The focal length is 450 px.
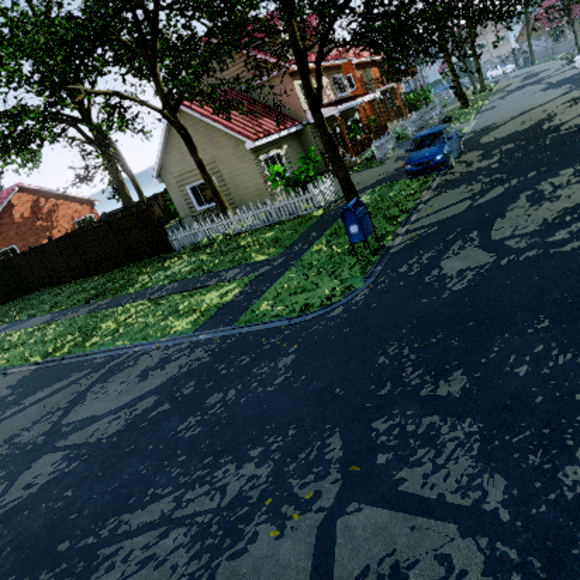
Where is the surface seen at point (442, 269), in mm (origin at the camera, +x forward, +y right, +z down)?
(8080, 2860, -384)

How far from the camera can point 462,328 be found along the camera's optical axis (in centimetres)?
607

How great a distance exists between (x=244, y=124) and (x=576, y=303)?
19.6 metres

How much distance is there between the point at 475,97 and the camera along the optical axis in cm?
3898

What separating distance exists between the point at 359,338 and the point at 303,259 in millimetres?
5577

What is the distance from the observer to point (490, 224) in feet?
29.8

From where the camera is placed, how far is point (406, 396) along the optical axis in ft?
17.6

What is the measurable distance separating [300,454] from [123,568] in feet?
6.53

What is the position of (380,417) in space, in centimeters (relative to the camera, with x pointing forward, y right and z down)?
(524, 107, 144)

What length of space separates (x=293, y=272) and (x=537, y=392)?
773cm

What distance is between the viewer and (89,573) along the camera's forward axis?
522 centimetres

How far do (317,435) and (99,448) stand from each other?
3.92 meters

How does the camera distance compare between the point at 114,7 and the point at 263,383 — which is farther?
the point at 114,7

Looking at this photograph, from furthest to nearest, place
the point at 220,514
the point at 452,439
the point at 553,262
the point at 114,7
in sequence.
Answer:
the point at 114,7 → the point at 553,262 → the point at 220,514 → the point at 452,439

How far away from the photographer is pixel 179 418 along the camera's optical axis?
7356 millimetres

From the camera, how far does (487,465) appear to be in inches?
157

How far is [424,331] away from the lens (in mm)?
6450

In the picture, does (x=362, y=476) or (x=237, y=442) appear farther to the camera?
(x=237, y=442)

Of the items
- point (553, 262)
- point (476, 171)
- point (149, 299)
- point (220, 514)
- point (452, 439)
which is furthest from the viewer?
point (149, 299)

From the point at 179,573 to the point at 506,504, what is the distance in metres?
3.04

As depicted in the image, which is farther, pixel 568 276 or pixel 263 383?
pixel 263 383

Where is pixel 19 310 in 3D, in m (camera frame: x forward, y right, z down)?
(24.47, -13.08, 0.83)

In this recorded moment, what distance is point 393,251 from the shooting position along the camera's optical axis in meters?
10.2
